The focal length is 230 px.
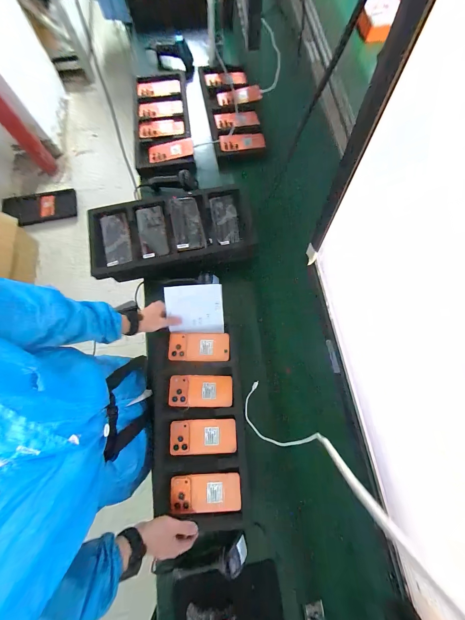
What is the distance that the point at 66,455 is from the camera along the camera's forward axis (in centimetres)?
28.6

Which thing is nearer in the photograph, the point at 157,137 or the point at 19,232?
the point at 157,137

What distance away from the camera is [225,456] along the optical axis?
56.3 centimetres

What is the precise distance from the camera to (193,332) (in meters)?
0.64

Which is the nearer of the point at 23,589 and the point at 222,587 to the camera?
the point at 23,589

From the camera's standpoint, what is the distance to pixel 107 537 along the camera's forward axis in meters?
0.41

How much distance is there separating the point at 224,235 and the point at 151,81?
0.86 m

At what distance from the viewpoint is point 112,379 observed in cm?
51.7

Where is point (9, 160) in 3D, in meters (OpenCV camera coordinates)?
(-1.457, -0.974, 1.504)

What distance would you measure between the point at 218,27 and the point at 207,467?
1.57 meters

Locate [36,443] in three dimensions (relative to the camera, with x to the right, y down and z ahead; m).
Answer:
(-0.192, 0.131, 0.225)

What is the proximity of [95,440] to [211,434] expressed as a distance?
0.960ft

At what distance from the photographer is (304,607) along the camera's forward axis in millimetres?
558

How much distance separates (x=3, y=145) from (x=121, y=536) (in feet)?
7.09

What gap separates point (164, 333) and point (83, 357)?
0.20 m

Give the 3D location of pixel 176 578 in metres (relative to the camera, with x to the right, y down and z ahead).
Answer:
(-0.133, 0.639, 0.549)

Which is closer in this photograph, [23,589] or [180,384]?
[23,589]

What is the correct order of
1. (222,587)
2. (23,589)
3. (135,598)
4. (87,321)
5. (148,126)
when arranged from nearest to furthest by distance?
(23,589)
(87,321)
(222,587)
(148,126)
(135,598)

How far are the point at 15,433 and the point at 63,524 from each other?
16.9 cm

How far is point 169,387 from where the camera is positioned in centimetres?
60.1

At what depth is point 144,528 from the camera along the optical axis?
18.45 inches

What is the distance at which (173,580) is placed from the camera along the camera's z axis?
1.802 feet

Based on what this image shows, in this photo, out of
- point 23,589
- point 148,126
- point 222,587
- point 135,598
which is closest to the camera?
point 23,589
